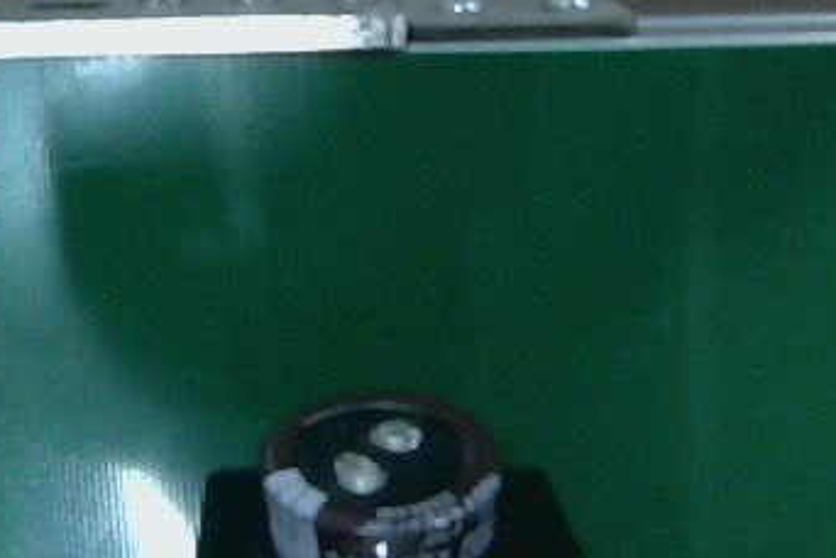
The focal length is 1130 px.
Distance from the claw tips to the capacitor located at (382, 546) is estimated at 3.1 cm.
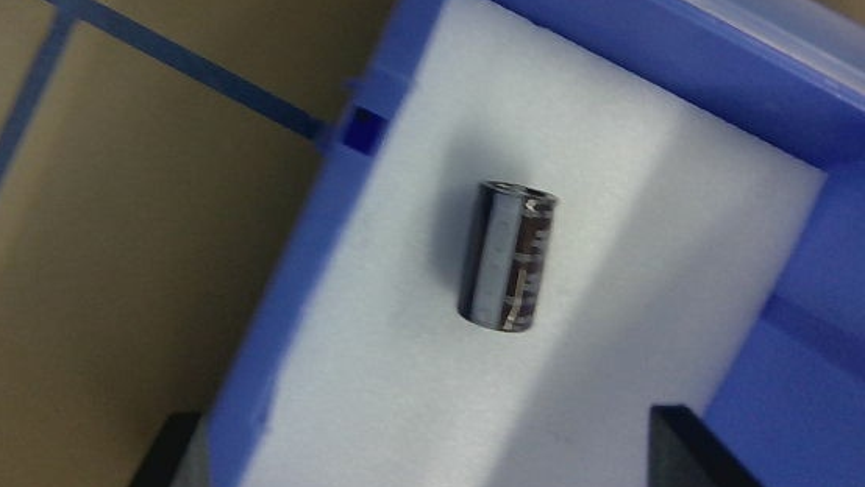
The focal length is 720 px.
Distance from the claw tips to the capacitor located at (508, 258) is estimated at 13.9 cm.
